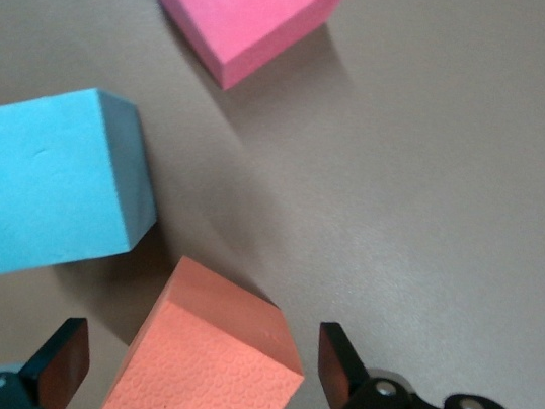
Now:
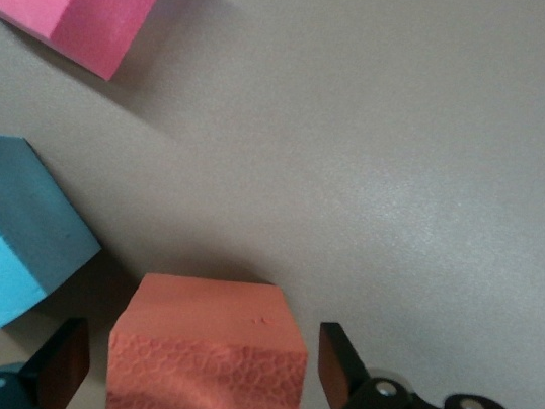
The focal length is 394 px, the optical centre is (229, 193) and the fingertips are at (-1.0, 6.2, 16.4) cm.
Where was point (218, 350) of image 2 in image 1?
[239, 348]
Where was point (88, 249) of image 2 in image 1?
[151, 218]
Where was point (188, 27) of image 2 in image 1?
[305, 78]
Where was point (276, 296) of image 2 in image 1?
[281, 319]
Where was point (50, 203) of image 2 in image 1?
[139, 171]
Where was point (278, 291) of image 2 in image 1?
[281, 314]
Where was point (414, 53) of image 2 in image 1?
[471, 177]
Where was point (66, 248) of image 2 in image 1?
[142, 214]
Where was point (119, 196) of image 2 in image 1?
[189, 185]
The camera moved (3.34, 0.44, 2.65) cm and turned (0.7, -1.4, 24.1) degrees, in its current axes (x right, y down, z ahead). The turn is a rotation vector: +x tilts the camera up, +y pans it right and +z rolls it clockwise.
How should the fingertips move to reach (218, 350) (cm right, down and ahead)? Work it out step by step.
Same point in image 1: (239, 348)
Lens distortion: small
With the camera's turn undone = (239, 348) rotated by (-0.7, 1.4, -24.1) degrees = (312, 334)
Parallax in x = 312 - 218 = 94 px
Pixels from centre = 312 - 229 = 83 px
Depth = (focal length * move right - pixels from centre * move ahead) / parallax = (394 * 3.34 - 83 * 2.65) / 94 = (1315.96 - 219.95) / 94 = 1096.01 / 94 = 11.7 cm
Right of the camera = (x - centre x) * depth / focal length = (218 - 229) * 11.7 / 394 = -0.3 cm
Down from the camera = (y - centre y) * depth / focal length = (350 - 193) * 11.7 / 394 = 4.7 cm
From the fingertips = (right, down, depth) - fingertips = (-0.3, 4.7, 11.7) - (-1.0, 6.2, 16.4) = (0.7, -1.5, -4.7) cm
Between the fingers? no
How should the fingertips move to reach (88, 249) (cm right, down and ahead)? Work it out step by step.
Same point in image 1: (151, 218)
Lens distortion: small
With the camera's turn undone = (151, 218) rotated by (-0.7, 1.4, -24.1) degrees = (179, 250)
Parallax in x = 179 - 88 = 91 px
Pixels from centre = 179 - 229 = -50 px
Depth = (focal length * move right - pixels from centre * move ahead) / parallax = (394 * 3.34 - (-50) * 2.65) / 91 = (1315.96 - (-132.5)) / 91 = 1448.46 / 91 = 15.9 cm
Right of the camera = (x - centre x) * depth / focal length = (88 - 229) * 15.9 / 394 = -5.7 cm
Down from the camera = (y - centre y) * depth / focal length = (249 - 193) * 15.9 / 394 = 2.3 cm
From the fingertips = (right, down, depth) - fingertips = (-5.7, 2.3, 15.9) - (-1.0, 6.2, 16.4) = (-4.7, -3.9, -0.5) cm
Between the fingers? no
